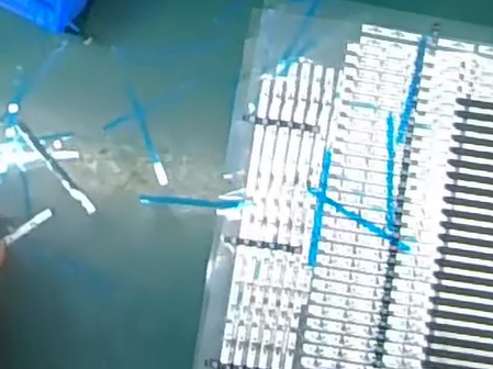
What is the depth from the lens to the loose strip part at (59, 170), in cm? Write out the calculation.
Edges: (17, 123), (94, 213)
True size across the line of sight: about 6.1 cm
Apparent size = sqrt((94 - 17)^2 + (213 - 123)^2) = 118 px
Focal length: about 730 px
Depth = focal length * true size / apparent size = 730 * 6.1 / 118 = 37.7 cm
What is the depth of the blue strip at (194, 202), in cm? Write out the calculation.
Edges: (140, 201), (248, 204)
True size across the line of sight: about 5.6 cm
Apparent size = sqrt((248 - 140)^2 + (204 - 201)^2) = 108 px
Depth = focal length * true size / apparent size = 730 * 5.6 / 108 = 37.9 cm
